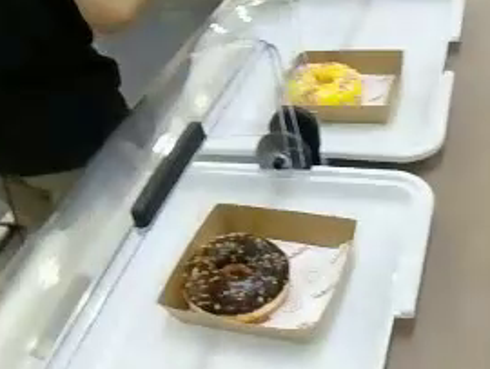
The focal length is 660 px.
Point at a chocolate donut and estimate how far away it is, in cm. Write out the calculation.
Pixel: (235, 275)
Endpoints: (182, 274), (289, 274)
Apparent span = 289 − 182 = 107 px
Real span ≈ 9.4 cm
Depth = focal length × real span / apparent span = 660 × 9.4 / 107 = 58.0 cm
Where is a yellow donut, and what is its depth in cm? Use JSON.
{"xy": [325, 84], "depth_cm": 77.6}
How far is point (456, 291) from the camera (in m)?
0.558
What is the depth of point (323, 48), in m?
0.905
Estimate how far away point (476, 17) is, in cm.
95.8
